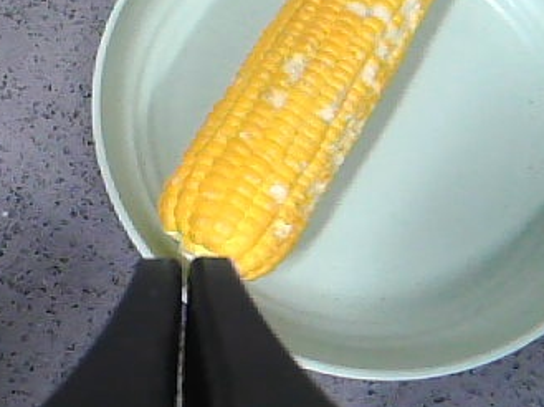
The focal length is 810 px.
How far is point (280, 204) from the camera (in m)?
0.231
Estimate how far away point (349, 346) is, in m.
0.257
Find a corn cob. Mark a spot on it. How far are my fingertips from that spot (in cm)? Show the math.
Where the fingertips would meet: pixel (184, 317), depth ≈ 12.0 cm
Corn cob: pixel (319, 73), depth ≈ 24.7 cm
Forward = object depth - fingertip depth = 24.7 - 12.0 = 12.7 cm
Right of the fingertips ≈ 4.1 cm
Down from the fingertips ≈ -4.2 cm
Total distance = √(forward² + right² + down²) = √(12.7² + 4.1² + (-4.2)²) = 14.0 cm
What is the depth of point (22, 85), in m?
0.308
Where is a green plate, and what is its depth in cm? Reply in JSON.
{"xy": [518, 156], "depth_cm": 30.3}
